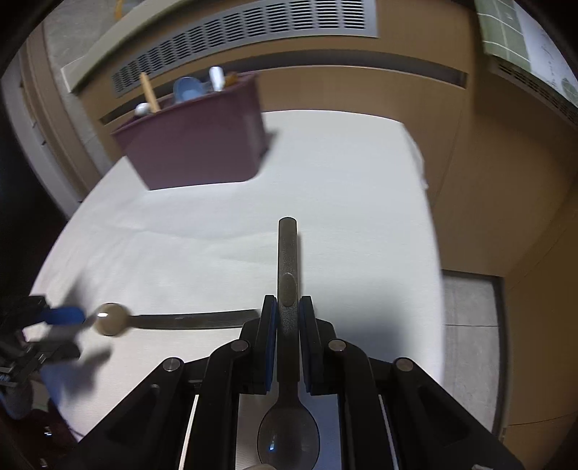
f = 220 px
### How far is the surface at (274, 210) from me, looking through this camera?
Around 19.7 centimeters.

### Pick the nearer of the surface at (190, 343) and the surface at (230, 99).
The surface at (190, 343).

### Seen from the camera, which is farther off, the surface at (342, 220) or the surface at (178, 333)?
The surface at (342, 220).

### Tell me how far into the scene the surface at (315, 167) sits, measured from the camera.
Around 22.8 centimeters.

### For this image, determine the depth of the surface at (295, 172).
Around 22.7 centimeters.

